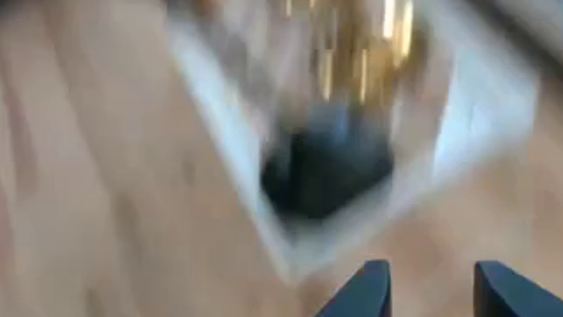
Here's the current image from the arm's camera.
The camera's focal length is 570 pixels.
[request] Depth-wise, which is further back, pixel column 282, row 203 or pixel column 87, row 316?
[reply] Pixel column 87, row 316
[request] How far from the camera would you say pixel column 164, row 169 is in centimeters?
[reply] 54 cm
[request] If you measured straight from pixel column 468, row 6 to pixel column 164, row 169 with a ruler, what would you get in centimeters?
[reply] 30 cm
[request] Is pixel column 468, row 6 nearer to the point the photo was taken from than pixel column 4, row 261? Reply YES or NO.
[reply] YES
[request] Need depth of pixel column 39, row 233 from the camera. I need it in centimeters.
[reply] 56 cm
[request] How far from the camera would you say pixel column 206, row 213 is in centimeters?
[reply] 49 cm
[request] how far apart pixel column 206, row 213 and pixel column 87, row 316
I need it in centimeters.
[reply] 13 cm
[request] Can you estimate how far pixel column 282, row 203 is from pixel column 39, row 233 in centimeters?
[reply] 37 cm
